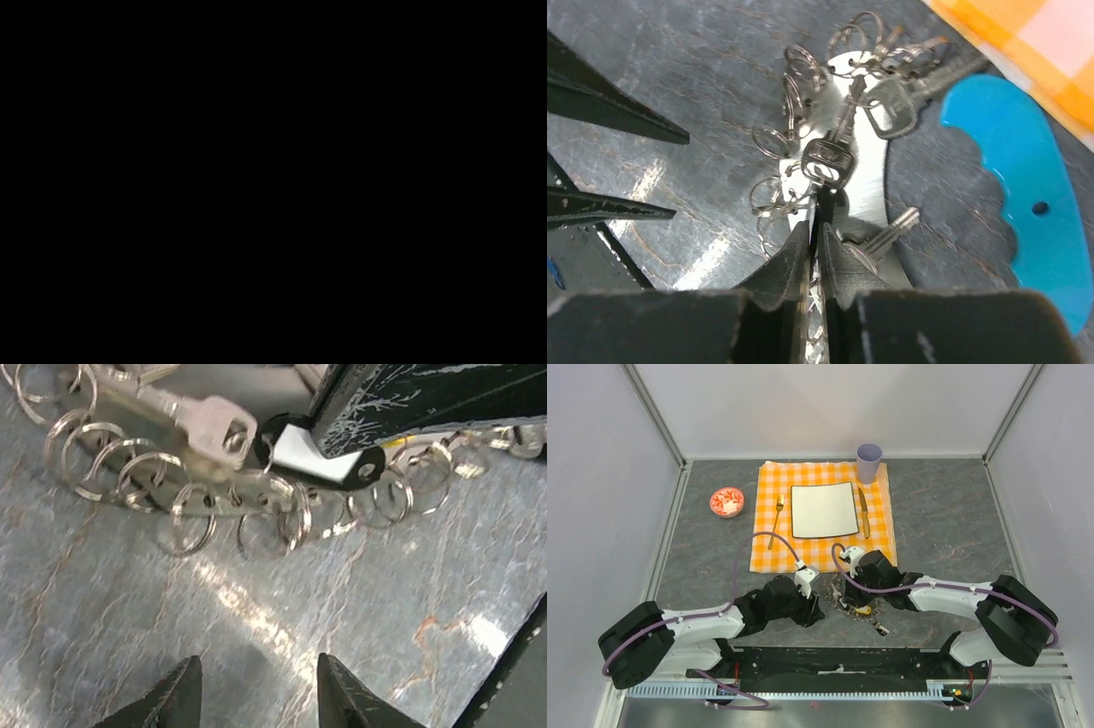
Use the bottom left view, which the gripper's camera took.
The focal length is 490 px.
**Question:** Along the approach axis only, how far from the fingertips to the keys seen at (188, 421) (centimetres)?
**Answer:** Something like 6.2 cm.

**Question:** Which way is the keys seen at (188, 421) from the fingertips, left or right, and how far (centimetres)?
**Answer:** Looks like 2.2 cm to the left.

